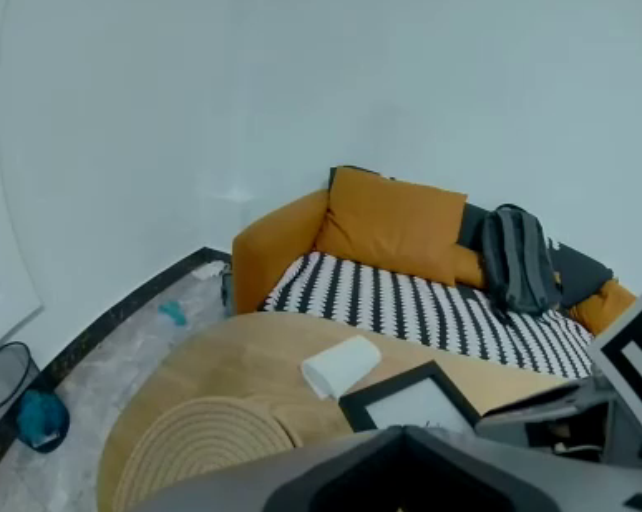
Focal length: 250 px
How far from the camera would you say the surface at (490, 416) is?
around 14.5 centimeters

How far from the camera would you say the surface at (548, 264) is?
around 74.6 centimeters

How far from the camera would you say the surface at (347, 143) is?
around 107.3 centimeters

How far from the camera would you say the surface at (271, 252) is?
around 66.1 centimeters

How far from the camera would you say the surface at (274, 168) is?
around 122.2 centimeters

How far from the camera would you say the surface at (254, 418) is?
around 21.5 centimeters

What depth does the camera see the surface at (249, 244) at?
around 61.4 centimeters

